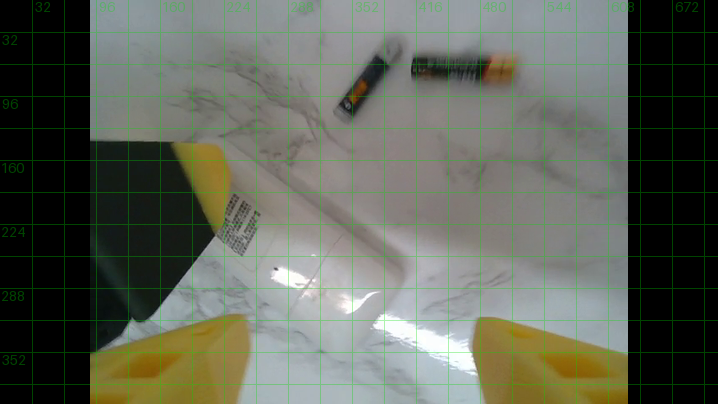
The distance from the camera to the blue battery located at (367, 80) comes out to 15.2 cm.
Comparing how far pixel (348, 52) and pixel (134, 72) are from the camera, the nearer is pixel (348, 52).
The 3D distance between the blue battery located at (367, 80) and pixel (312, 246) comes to 8.2 cm.
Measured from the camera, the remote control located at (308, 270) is 15.7 cm away.
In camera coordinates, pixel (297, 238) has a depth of 16.1 cm.
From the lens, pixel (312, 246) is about 15.9 cm away.
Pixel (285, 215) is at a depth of 16.5 cm.
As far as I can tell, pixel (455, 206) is 15.3 cm from the camera.
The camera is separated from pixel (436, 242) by 15.6 cm.
